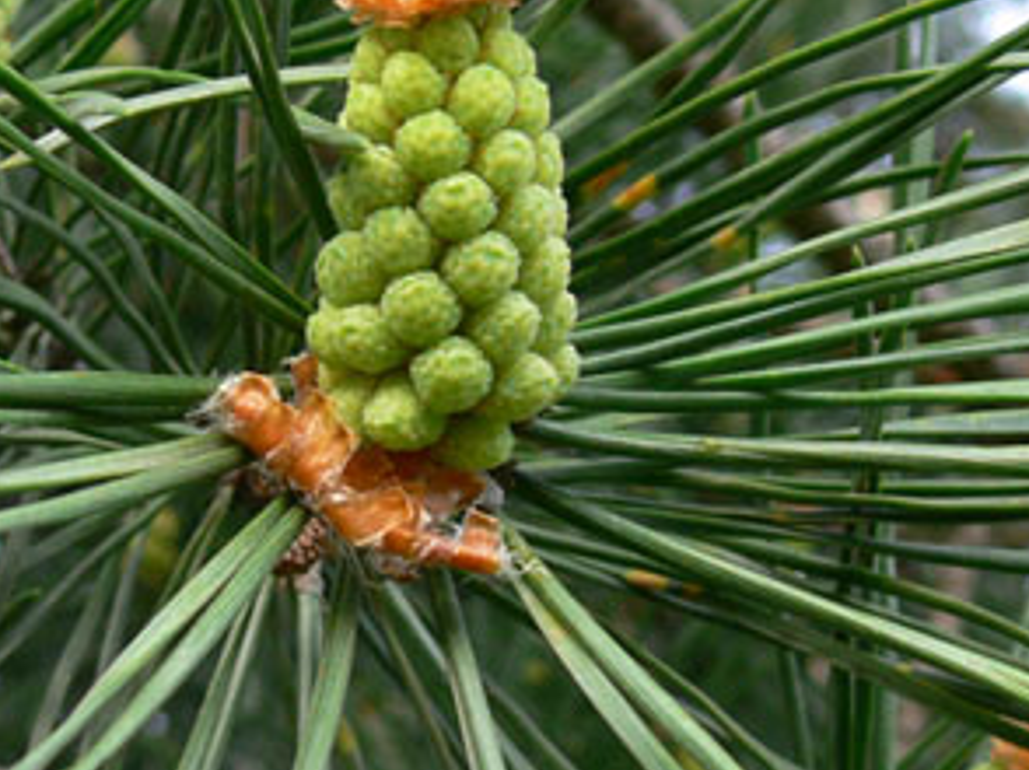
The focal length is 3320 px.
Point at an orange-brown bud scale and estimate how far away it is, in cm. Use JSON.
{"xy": [362, 477], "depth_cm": 17.2}
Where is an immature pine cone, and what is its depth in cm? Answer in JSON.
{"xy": [439, 152], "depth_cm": 16.3}
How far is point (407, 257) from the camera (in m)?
0.165
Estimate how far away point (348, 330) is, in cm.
16.7
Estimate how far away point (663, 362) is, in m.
0.175
